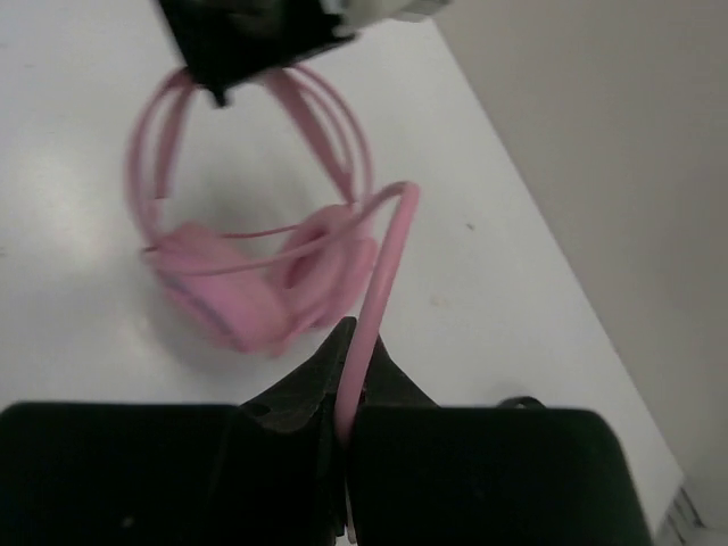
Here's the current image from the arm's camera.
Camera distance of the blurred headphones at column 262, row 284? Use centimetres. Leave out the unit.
29.2
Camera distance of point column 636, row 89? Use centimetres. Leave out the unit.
51.0
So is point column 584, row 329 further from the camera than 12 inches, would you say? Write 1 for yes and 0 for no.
1
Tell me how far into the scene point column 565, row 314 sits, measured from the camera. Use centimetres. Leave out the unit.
65.9
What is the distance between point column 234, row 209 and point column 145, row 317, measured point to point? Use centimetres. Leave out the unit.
13.6
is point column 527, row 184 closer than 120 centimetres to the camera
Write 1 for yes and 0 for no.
1
